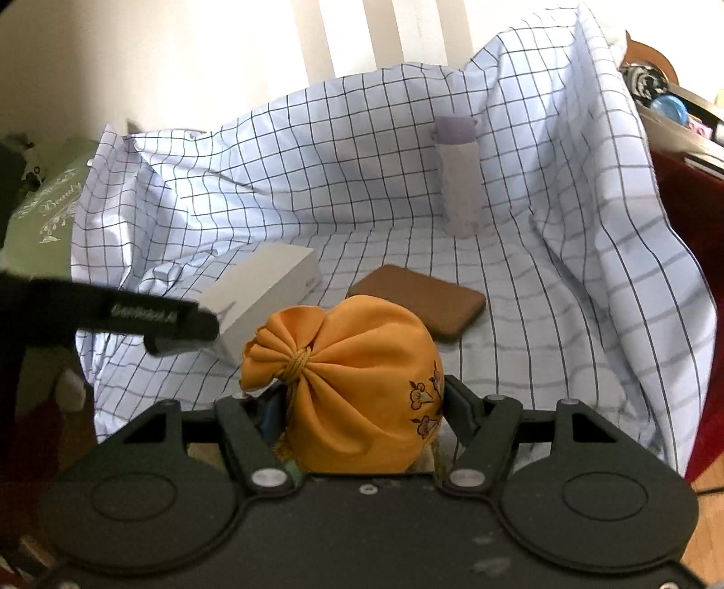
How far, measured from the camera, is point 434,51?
47.3 cm

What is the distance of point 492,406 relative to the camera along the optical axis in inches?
3.51

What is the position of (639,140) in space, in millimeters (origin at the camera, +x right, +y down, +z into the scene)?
(268, -157, 230)

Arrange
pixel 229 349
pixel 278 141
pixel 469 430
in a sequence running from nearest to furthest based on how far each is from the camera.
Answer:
pixel 469 430 → pixel 229 349 → pixel 278 141

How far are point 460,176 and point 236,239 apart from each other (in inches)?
16.49

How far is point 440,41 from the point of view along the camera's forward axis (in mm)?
460

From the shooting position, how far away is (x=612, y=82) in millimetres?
263

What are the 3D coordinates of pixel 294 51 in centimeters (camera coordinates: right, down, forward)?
(-13.8, -44.5, 48.3)

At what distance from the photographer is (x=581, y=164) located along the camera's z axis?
0.352m

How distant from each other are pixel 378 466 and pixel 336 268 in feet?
1.313

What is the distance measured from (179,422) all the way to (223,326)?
0.282 m

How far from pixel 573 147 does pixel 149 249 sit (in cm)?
71.6

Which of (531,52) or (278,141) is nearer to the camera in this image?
(531,52)

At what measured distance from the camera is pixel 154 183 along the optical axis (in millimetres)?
541

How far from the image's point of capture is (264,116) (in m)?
0.503

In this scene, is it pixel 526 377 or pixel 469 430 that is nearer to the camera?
pixel 469 430

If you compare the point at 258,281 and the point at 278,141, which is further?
the point at 278,141

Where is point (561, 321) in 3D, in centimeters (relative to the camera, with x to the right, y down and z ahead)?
(19.1, 2.4, 30.2)

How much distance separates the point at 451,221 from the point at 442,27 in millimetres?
363

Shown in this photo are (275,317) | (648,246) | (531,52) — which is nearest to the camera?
(275,317)

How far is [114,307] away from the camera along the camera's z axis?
0.327 feet

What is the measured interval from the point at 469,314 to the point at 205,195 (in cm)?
51.0

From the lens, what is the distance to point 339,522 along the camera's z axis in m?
0.046
